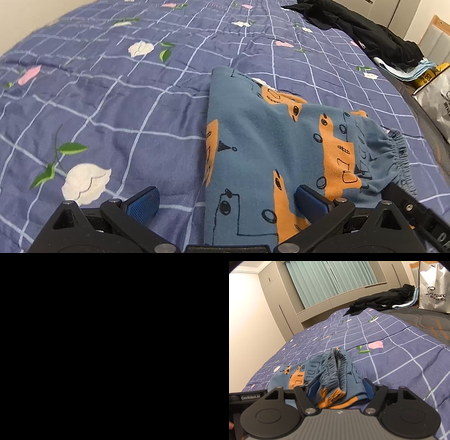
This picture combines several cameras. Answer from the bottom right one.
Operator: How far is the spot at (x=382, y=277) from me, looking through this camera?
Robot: Approx. 141 centimeters
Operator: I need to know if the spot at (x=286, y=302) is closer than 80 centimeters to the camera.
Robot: No
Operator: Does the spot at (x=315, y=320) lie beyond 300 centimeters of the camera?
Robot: No
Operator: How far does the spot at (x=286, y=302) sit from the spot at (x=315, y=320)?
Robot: Approx. 72 centimeters
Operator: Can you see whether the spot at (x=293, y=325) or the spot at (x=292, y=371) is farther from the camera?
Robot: The spot at (x=293, y=325)
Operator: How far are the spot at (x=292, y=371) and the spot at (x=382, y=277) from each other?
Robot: Approx. 217 centimeters
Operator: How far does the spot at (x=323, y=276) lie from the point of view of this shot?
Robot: Approx. 171 centimeters
